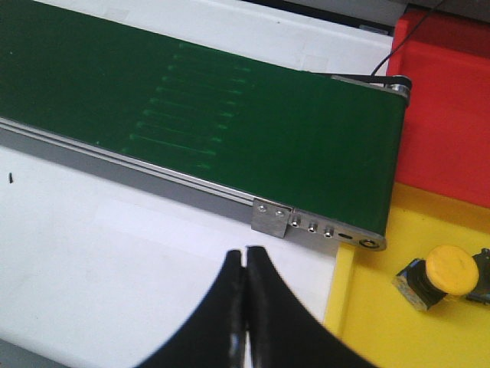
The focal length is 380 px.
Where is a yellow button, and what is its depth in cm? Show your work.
Position in the image: (452, 270)
Edges: (439, 288), (464, 251)
Size in pixels = √((464 - 439)² + (288 - 251)²) = 45 px
True size ≈ 3.6 cm
Depth = focal length · true size / size in pixels = 380 · 3.6 / 45 = 30.4 cm
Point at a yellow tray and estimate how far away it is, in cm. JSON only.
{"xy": [370, 316], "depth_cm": 34.3}
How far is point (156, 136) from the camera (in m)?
0.35
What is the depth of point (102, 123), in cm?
35.4
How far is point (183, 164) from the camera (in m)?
0.34
